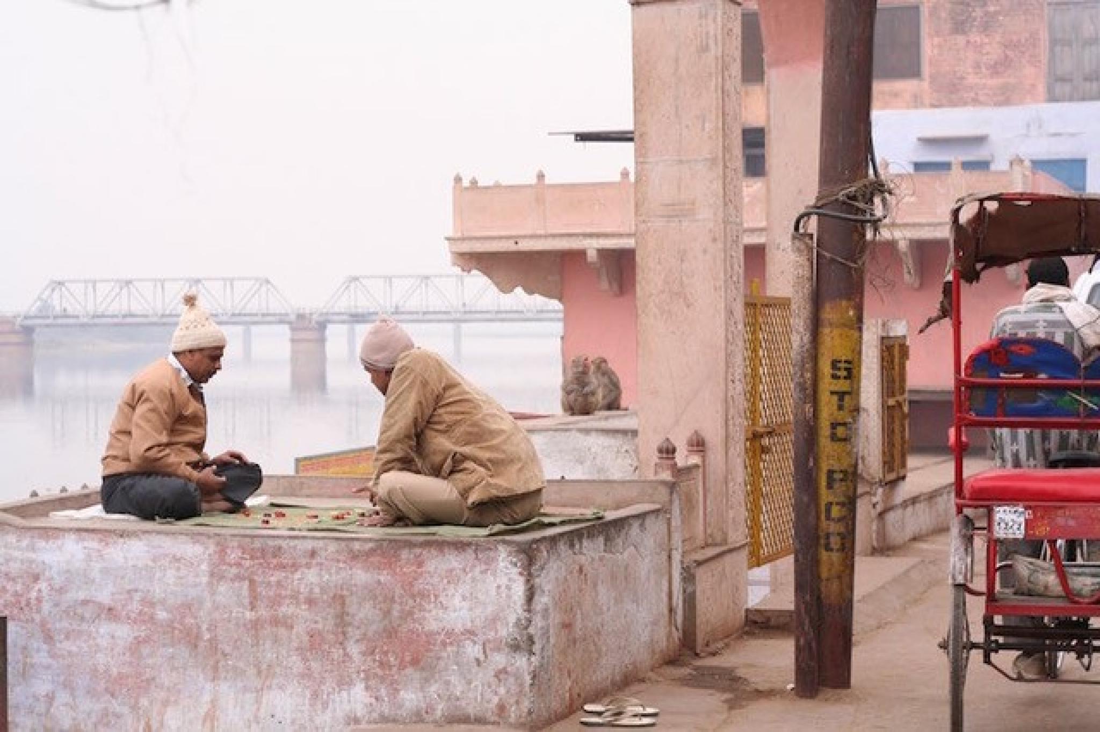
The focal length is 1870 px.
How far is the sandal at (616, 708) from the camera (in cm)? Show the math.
Endpoints: (582, 707), (659, 709)
Actual size: about 33.0 cm
Size in the image = sqrt((659 - 582)^2 + (709 - 707)^2) = 77 px
Depth = focal length * actual size / size in the image = 1870 * 33.0 / 77 = 801.4 cm
